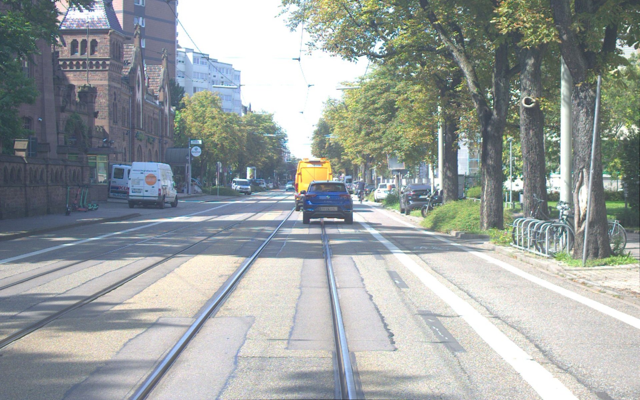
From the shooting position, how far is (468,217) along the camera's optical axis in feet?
118

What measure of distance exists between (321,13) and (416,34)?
3.27 m

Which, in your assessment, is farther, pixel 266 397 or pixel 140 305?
pixel 140 305

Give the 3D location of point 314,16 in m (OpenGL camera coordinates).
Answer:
(-0.12, 6.41, -41.15)

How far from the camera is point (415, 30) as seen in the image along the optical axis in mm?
36114

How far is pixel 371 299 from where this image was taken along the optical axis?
47.4 ft

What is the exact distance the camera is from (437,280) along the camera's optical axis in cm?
1727

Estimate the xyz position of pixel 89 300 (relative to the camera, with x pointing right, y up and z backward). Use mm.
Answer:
(-2846, -1299, -14261)

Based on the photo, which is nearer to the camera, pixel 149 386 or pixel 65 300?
pixel 149 386

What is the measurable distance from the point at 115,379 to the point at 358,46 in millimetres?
33896

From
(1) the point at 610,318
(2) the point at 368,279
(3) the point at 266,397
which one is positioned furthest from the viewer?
(2) the point at 368,279

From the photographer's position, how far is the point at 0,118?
142 feet

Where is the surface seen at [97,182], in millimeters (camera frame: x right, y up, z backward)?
(-10254, 638, -53261)

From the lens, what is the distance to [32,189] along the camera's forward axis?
4186 cm

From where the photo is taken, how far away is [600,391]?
8502mm

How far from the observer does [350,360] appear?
9598 mm

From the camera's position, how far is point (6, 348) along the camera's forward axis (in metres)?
10.2

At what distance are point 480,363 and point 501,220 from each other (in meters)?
23.9

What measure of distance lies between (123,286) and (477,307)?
532 centimetres

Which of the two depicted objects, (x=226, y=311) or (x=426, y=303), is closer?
(x=226, y=311)

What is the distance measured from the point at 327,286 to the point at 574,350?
21.0 feet

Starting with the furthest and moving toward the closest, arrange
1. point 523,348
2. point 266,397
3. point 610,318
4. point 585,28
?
1. point 585,28
2. point 610,318
3. point 523,348
4. point 266,397

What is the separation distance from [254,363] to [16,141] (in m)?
39.5
